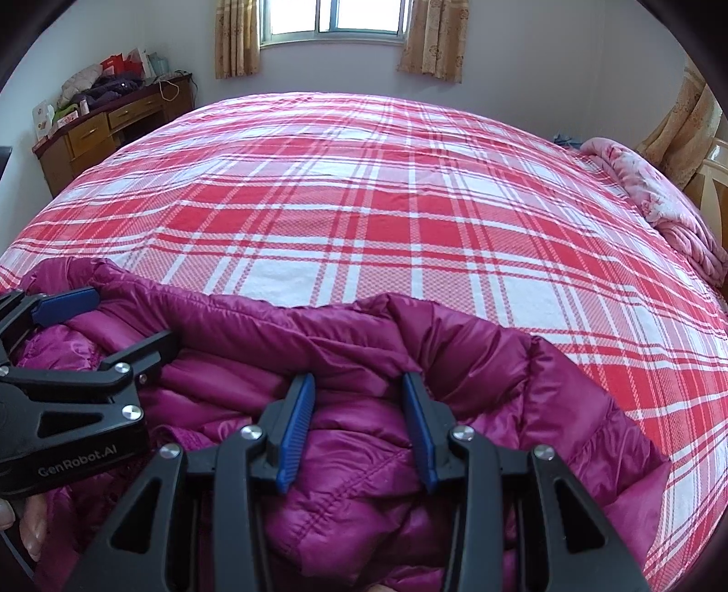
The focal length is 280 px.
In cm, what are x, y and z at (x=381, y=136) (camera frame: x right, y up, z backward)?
(2.8, 24.5, -38.0)

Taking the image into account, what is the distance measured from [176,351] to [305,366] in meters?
0.067

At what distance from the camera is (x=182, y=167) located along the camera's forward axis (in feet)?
0.940

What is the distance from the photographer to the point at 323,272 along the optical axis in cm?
16.3

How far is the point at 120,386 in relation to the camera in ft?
0.229

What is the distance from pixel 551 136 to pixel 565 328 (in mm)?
1874

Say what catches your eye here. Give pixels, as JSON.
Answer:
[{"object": "wooden desk", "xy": [103, 126]}]

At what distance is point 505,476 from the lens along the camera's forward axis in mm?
60

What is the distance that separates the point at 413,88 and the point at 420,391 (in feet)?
5.944

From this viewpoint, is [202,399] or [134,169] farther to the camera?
[134,169]

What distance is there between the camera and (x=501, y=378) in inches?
3.81

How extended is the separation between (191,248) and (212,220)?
36 millimetres

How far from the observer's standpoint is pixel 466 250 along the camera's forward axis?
0.612 ft

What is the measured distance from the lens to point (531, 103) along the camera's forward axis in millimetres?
1176

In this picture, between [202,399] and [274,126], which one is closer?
[202,399]

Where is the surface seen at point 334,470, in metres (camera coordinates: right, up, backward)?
(-0.009, -0.054, -0.075)

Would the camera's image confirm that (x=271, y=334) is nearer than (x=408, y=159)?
Yes

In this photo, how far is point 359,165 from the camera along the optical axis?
0.281 meters
